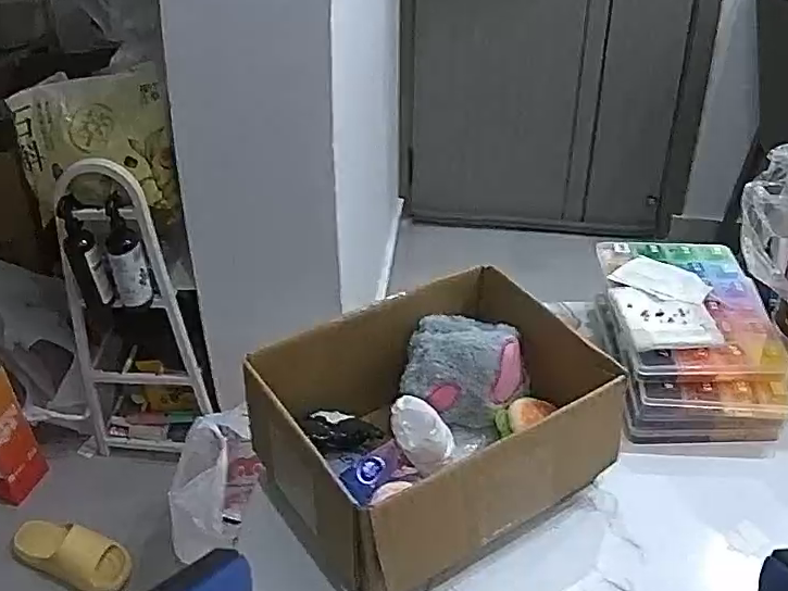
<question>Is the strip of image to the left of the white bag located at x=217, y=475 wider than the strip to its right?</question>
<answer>no</answer>
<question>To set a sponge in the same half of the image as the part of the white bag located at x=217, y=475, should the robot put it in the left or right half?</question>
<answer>left</answer>
